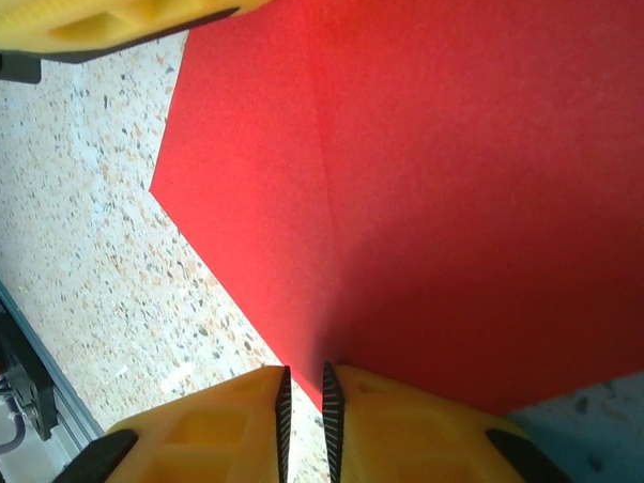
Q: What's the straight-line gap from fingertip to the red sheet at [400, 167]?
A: Distance from the claw tips to the red sheet at [400, 167] is estimated at 2.1 in.
